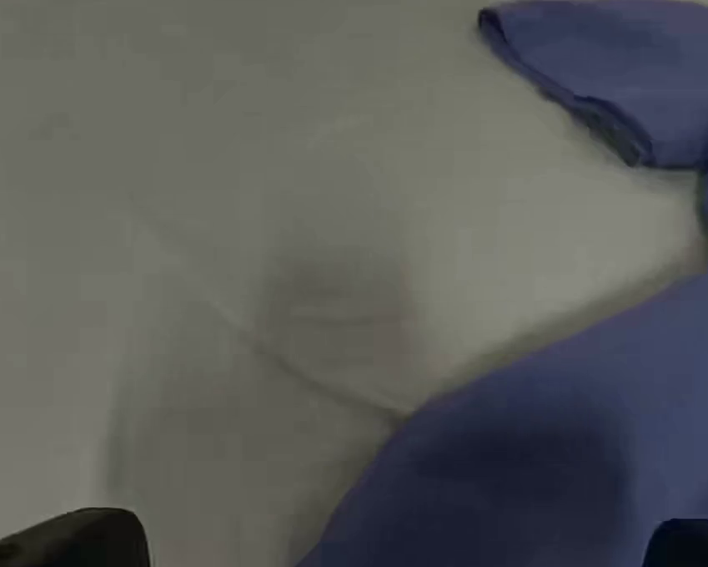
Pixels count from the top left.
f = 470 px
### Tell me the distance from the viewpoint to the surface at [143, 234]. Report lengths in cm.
16.9

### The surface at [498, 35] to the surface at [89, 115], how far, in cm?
21.3

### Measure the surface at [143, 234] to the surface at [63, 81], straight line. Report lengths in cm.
14.3

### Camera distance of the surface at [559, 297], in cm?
15.1

